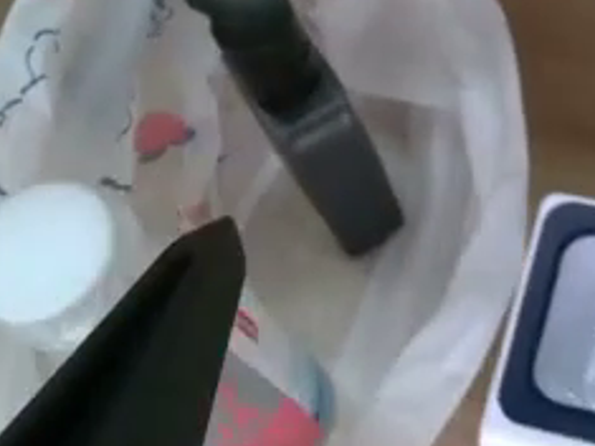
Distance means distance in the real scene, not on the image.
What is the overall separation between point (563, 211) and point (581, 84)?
0.136 meters

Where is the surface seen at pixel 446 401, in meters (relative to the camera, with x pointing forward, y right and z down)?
(0.295, 0.054, 0.065)

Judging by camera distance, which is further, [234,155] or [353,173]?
[234,155]

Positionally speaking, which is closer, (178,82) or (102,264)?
(102,264)

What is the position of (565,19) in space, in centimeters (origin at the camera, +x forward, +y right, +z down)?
(44.4, 14.7, -11.3)

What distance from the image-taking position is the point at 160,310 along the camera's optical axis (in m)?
0.104

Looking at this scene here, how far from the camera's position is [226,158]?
451 mm

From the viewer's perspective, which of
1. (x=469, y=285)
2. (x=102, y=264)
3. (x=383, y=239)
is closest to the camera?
(x=102, y=264)

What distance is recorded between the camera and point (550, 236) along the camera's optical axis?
0.305 meters

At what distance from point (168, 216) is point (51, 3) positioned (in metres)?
0.114

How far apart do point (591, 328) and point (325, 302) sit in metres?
0.143

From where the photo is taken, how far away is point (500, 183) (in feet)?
1.100

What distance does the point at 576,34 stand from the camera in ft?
1.431

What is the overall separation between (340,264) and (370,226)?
0.091ft

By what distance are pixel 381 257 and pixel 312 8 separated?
138 millimetres

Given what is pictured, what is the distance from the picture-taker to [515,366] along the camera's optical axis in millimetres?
291

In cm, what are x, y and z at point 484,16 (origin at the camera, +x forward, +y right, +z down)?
(36.5, 8.3, -9.2)

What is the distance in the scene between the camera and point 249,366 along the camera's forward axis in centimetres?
27.1

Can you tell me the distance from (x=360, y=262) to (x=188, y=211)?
0.304ft

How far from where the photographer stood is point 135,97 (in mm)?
406

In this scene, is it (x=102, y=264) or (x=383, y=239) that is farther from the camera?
(x=383, y=239)

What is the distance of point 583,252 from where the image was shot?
0.297 m

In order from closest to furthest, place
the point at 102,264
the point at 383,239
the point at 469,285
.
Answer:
the point at 102,264 → the point at 469,285 → the point at 383,239
